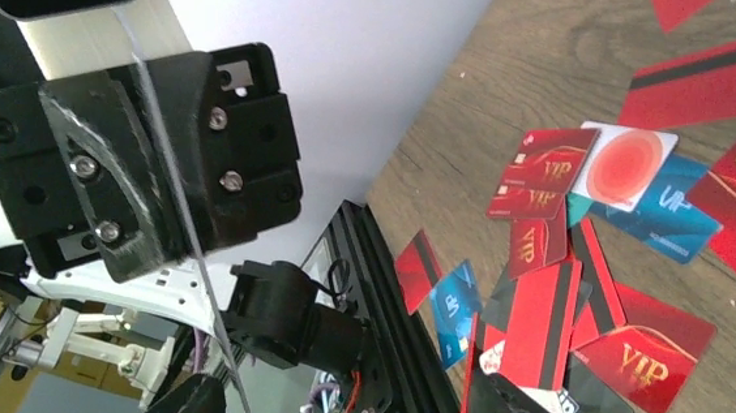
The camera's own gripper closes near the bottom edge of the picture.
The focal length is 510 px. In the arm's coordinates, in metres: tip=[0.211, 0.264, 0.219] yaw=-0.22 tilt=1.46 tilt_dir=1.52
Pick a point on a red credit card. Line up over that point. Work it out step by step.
Red credit card: pixel (539, 239)
Where the gripper would land: below the picture
Error right in the picture ~ -0.045 m
Error up in the picture ~ 0.237 m
Picture right, in the arm's axes = (cos(yaw), sin(yaw)) = (cos(-0.22), sin(-0.22)) = (0.976, -0.218)
Picture up, in the arm's axes = (-sin(yaw), cos(yaw)) = (0.218, 0.976)
Move = error right * picture right + error up * picture up = -0.045 * (0.976, -0.218) + 0.237 * (0.218, 0.976) = (0.008, 0.241) m
Goal = tip + move = (0.211, 0.264) + (0.008, 0.241) = (0.219, 0.505) m
Length of the move = sqrt(0.008**2 + 0.241**2) = 0.241 m
Lined up before the move (within 0.02 m)? 0.241 >= 0.02, so no
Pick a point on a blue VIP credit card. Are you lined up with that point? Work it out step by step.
Blue VIP credit card: pixel (663, 222)
Where the gripper would land: below the picture
Error right in the picture ~ 0.027 m
Error up in the picture ~ 0.179 m
Picture right, in the arm's axes = (cos(yaw), sin(yaw)) = (cos(-0.22), sin(-0.22)) = (0.976, -0.218)
Picture up, in the arm's axes = (-sin(yaw), cos(yaw)) = (0.218, 0.976)
Move = error right * picture right + error up * picture up = 0.027 * (0.976, -0.218) + 0.179 * (0.218, 0.976) = (0.065, 0.169) m
Goal = tip + move = (0.211, 0.264) + (0.065, 0.169) = (0.276, 0.433) m
Length of the move = sqrt(0.065**2 + 0.169**2) = 0.181 m
Lined up (within 0.02 m)? 0.181 >= 0.02, so no
